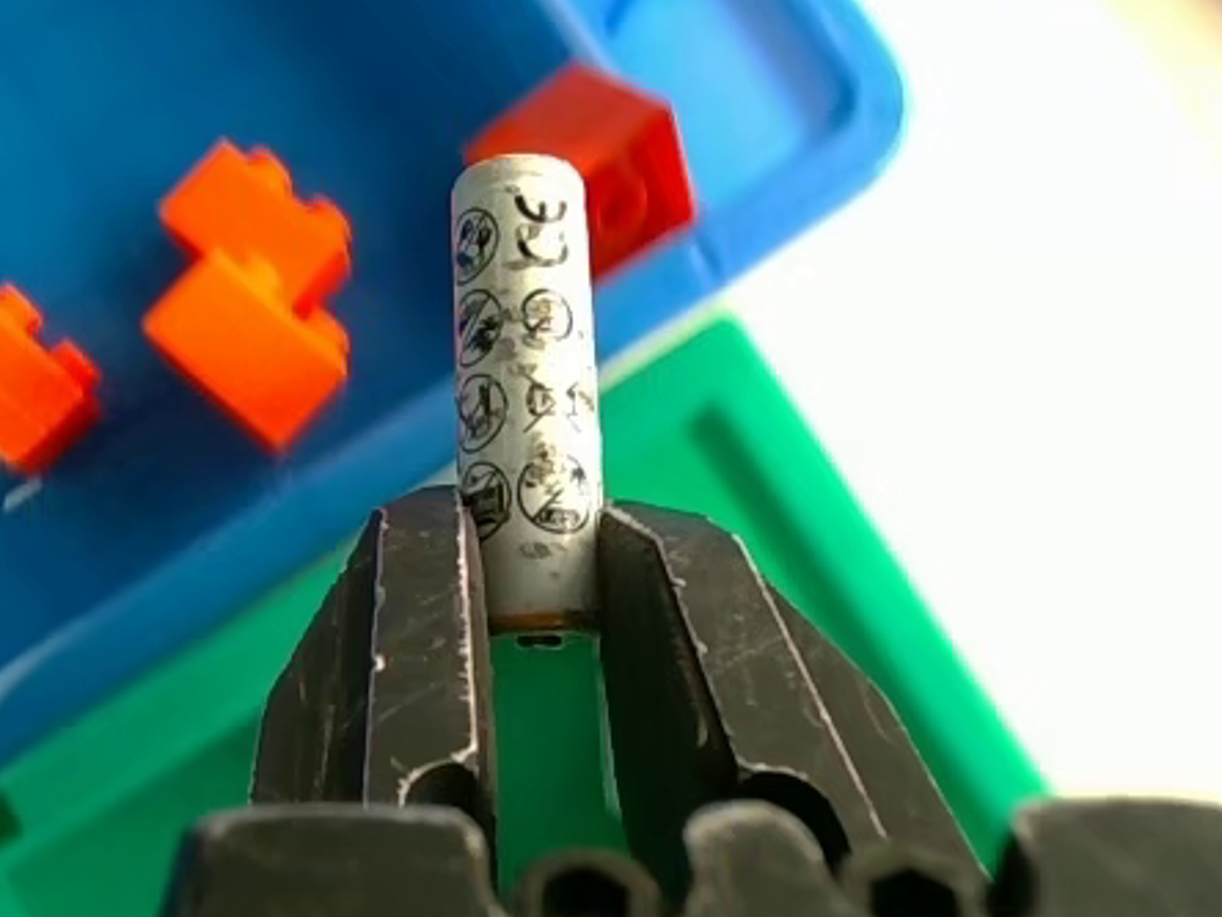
If I'm looking through this camera, how far away is the battery?
Answer:
11.0 cm
In the real world, how wide is the battery?
Answer:
1.5 cm
